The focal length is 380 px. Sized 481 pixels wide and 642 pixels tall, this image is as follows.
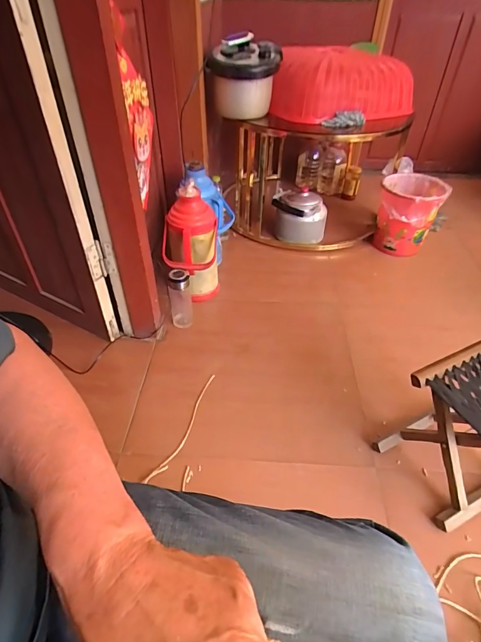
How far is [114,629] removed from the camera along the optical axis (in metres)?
0.197

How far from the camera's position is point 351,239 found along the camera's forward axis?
1.548 metres

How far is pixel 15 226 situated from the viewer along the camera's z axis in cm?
103.2

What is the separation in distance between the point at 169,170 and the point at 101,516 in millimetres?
1295

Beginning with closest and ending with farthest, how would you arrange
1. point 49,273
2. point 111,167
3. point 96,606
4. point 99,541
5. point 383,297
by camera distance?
point 96,606, point 99,541, point 111,167, point 49,273, point 383,297

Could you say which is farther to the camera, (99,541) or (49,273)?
(49,273)

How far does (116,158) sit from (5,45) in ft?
0.802

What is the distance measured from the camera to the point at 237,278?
1.364m

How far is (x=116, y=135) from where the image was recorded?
776mm

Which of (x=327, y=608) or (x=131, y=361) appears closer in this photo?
(x=327, y=608)

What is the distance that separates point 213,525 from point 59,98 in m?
0.803

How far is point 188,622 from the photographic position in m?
0.197

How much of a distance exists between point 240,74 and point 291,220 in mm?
549

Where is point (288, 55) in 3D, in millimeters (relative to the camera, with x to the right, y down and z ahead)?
(171, -944, 1340)

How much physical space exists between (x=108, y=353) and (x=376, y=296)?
0.923 metres

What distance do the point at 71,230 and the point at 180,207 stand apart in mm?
322

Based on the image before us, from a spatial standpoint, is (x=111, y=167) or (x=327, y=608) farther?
(x=111, y=167)

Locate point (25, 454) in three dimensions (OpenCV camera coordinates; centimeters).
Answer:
(-15.8, 9.8, 27.7)

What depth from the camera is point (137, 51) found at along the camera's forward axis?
1.037m

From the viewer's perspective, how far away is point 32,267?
3.656 feet

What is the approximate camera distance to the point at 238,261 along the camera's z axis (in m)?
1.453

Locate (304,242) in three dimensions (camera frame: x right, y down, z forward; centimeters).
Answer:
(27.2, -33.6, 161.1)

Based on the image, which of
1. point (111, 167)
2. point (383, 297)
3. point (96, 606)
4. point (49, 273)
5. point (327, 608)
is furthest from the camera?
point (383, 297)
